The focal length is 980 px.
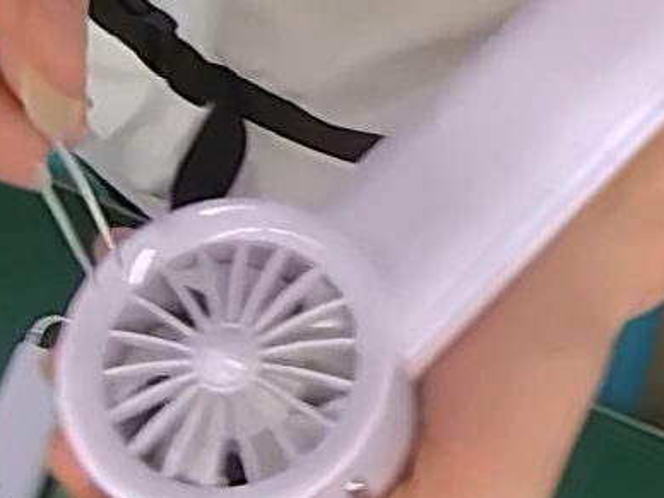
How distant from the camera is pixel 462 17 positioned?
0.956 ft

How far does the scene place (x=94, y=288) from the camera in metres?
0.188

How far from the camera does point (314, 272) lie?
188 millimetres

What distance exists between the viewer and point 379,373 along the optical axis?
0.568 feet

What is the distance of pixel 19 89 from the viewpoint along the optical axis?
0.444ft

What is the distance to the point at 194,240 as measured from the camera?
19.2cm

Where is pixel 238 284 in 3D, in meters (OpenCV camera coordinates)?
(-0.018, 0.007, 0.188)

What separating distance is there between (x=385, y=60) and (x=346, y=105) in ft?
0.102

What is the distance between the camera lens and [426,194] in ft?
0.679

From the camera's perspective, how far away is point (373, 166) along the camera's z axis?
0.214m

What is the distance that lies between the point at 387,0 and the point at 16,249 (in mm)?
505

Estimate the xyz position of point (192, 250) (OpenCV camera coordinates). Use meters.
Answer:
(-0.028, 0.000, 0.192)

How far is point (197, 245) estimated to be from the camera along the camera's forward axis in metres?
0.192

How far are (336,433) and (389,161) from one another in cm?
6.7

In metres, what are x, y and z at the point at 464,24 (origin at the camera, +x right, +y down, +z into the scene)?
(0.038, -0.066, 0.294)
